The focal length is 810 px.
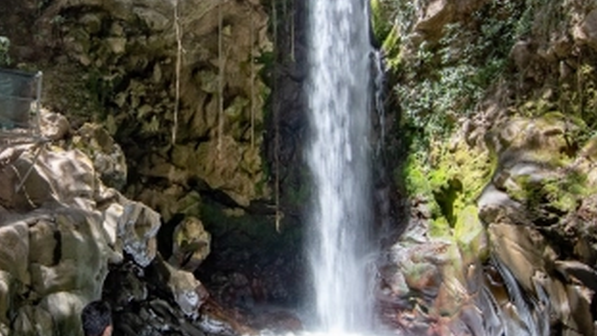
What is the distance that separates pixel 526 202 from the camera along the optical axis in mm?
14541

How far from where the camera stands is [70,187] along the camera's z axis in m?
14.6

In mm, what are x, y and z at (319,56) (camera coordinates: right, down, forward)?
(502, -2930, 21458)

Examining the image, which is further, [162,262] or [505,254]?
[162,262]

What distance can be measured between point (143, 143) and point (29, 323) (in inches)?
322

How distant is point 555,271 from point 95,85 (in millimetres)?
10789

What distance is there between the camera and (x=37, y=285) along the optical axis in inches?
496

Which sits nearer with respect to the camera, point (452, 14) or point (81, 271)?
point (81, 271)

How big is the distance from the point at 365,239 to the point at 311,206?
5.74 ft

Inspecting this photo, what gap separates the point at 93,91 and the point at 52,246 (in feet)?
21.5

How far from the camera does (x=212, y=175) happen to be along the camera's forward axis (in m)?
20.4

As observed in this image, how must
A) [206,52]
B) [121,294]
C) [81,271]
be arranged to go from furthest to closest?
[206,52], [121,294], [81,271]

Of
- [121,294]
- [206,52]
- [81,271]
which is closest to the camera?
[81,271]

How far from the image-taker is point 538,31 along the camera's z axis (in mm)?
16745

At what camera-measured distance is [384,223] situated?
20263 mm

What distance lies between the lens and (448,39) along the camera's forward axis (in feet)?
62.5

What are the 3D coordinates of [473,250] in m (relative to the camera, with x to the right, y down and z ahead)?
(3.17, 1.52, 15.84)

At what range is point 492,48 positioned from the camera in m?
18.1

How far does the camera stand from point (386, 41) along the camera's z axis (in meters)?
21.0

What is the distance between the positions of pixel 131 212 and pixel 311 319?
619 centimetres

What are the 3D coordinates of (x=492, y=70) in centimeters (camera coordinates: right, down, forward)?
(403, -210, 1792)

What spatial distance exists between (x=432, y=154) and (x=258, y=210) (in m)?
5.04
